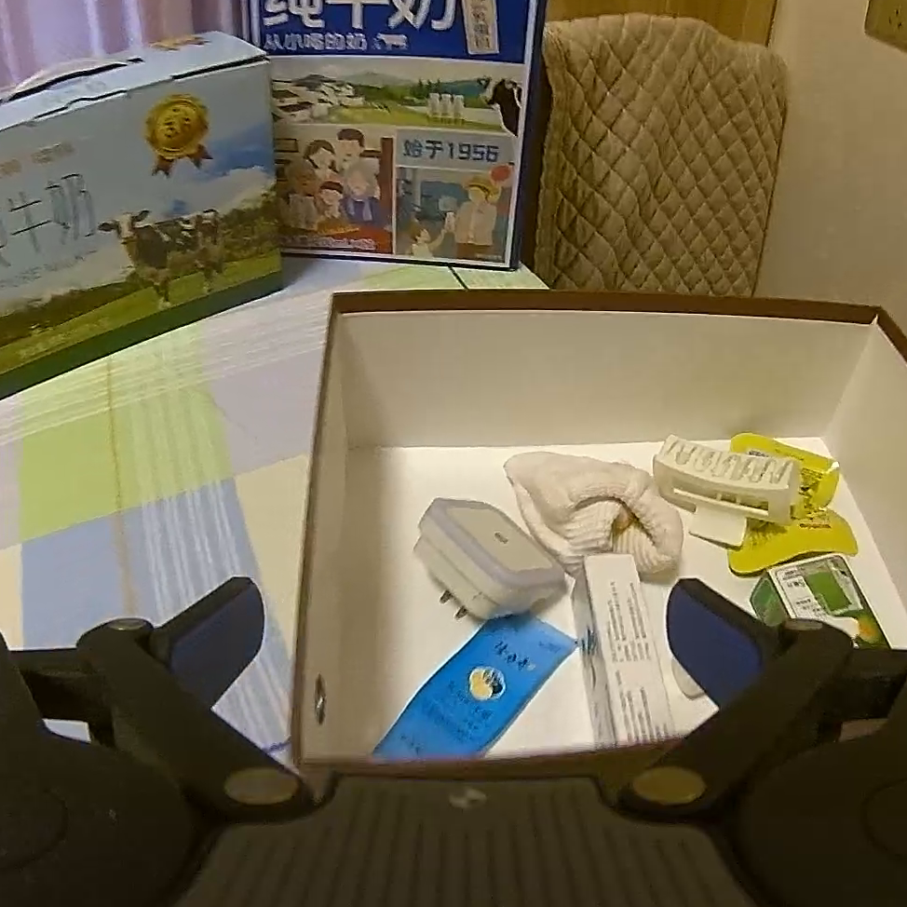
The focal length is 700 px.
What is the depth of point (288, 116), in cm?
50.5
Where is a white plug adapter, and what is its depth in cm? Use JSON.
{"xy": [485, 558], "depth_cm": 32.5}
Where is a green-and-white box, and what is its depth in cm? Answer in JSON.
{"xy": [820, 595], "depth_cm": 33.2}
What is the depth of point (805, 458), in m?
0.43
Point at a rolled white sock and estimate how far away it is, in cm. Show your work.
Location: (596, 506)
Endpoints: (588, 555), (599, 459)
Size in pixels = √((599 − 588)² + (555 − 459)²) = 97 px
Physical size ≈ 5.0 cm
Distance from the camera = focal length × physical size ÷ size in pixels = 700 × 5.0 ÷ 97 = 36.1 cm
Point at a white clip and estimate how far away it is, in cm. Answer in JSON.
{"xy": [727, 474], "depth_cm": 37.6}
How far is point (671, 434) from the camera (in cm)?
44.9
